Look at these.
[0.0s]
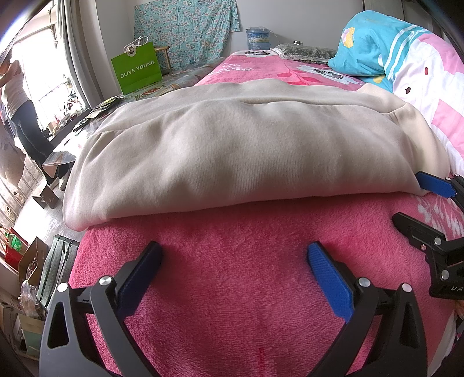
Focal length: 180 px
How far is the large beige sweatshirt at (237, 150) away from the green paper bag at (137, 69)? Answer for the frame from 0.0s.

The distance is about 62.8 inches.

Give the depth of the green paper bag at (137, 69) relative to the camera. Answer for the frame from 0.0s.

Approximately 43.1 inches.

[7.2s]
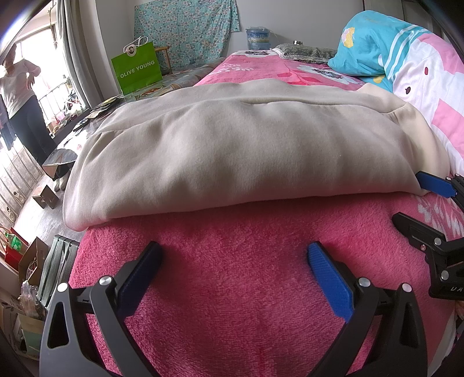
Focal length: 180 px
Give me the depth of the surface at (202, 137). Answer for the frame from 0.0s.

5.3 inches.

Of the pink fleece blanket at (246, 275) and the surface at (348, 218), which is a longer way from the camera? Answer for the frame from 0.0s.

The farther one is the surface at (348, 218).

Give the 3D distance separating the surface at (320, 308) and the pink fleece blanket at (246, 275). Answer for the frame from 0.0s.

I'd say 2.4 inches.

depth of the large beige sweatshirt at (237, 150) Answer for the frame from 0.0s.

Estimated at 5.1 inches.

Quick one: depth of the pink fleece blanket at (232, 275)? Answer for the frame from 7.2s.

Somewhere near 4.8 inches.

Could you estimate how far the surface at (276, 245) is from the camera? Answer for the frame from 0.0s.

Roughly 5.3 inches.

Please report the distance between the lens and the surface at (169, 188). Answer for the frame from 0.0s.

The depth is 5.0 inches.

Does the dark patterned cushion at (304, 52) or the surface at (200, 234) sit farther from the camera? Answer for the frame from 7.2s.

I think the dark patterned cushion at (304, 52).

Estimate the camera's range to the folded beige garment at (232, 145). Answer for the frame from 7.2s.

About 5.2 inches from the camera.

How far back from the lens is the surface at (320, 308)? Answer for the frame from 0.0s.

The surface at (320, 308) sits about 3.8 inches away.

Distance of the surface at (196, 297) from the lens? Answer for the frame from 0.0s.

About 4.4 inches.

